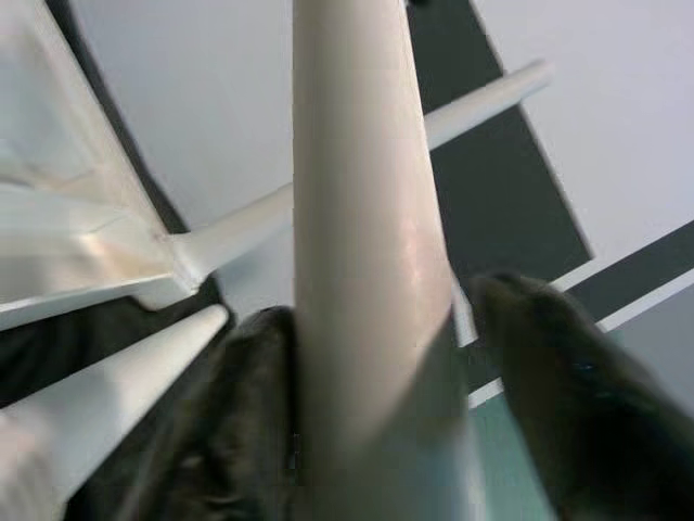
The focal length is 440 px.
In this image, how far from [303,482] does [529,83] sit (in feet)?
1.213

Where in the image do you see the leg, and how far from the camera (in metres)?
(362, 216), 0.089 metres

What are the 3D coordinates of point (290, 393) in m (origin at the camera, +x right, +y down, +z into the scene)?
(-0.011, 0.026, 0.083)

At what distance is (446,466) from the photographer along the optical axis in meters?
0.075

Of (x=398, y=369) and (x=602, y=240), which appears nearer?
(x=398, y=369)

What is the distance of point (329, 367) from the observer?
0.082 m

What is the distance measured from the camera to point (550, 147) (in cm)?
60.2

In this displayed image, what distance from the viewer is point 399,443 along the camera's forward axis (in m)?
0.075

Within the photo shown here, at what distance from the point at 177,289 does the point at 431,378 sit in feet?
0.958

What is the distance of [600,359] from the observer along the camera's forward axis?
2.46 inches

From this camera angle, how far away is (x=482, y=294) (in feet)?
0.275

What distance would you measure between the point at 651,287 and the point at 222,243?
0.561 metres

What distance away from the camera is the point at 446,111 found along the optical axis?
344mm

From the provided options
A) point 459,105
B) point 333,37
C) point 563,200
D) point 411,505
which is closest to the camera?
point 411,505

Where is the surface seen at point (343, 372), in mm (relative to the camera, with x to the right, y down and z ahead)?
(-1, 21, 81)

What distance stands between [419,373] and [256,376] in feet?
0.097

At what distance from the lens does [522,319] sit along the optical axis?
73 mm
